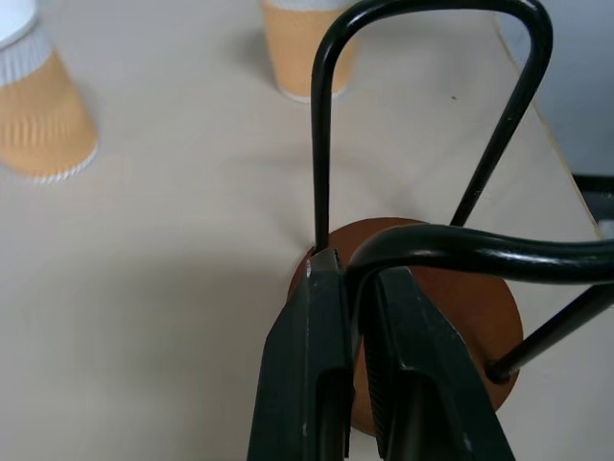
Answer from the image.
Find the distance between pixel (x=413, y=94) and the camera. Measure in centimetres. 28.0 centimetres or so.
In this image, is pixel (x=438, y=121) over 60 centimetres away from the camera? no
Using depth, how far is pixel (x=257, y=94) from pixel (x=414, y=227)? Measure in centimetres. The distance is about 24.9 centimetres.
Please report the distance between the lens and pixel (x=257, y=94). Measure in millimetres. Depth: 285 millimetres.
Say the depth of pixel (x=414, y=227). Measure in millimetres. Pixel (x=414, y=227) sits about 66 millimetres away.
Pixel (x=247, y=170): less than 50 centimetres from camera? yes
